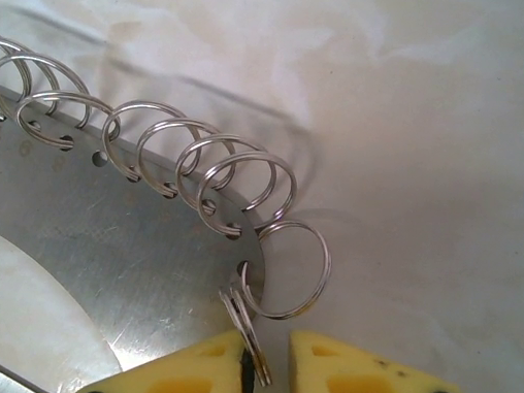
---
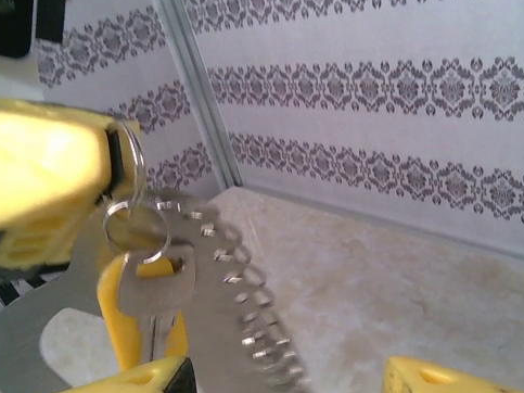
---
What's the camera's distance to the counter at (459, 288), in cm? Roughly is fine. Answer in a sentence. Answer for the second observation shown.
The camera is 49 cm from the counter at (459, 288).

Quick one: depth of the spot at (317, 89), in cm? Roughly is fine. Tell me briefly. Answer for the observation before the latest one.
Approximately 10 cm.

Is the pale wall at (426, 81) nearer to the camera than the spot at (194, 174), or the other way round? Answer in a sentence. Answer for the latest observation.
The pale wall at (426, 81) is the nearer one.

